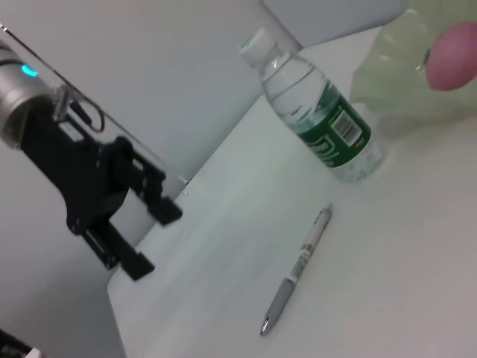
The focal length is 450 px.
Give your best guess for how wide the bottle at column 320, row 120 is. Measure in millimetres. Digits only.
58
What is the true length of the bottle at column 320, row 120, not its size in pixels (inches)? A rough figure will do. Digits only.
7
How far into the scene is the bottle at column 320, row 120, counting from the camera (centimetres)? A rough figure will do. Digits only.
43
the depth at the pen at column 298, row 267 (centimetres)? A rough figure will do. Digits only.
43
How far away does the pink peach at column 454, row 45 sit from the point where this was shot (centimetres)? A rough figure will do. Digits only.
40
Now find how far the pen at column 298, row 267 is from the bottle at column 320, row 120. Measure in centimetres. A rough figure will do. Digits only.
14
